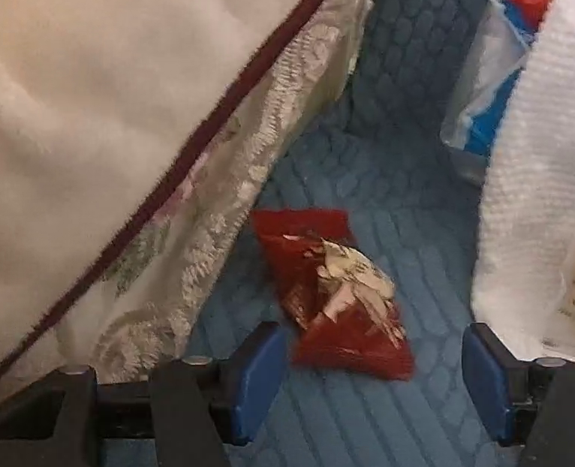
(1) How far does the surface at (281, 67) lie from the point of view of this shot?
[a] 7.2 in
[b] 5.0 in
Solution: [a] 7.2 in
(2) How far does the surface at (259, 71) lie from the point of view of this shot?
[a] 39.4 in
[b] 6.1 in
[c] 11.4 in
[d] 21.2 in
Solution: [b] 6.1 in
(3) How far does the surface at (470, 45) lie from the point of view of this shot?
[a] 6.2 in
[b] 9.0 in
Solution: [b] 9.0 in
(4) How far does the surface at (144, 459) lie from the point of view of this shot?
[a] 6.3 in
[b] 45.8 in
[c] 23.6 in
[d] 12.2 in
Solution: [a] 6.3 in
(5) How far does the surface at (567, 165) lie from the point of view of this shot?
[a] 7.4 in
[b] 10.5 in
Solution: [a] 7.4 in
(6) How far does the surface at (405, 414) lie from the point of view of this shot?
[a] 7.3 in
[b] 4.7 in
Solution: [a] 7.3 in
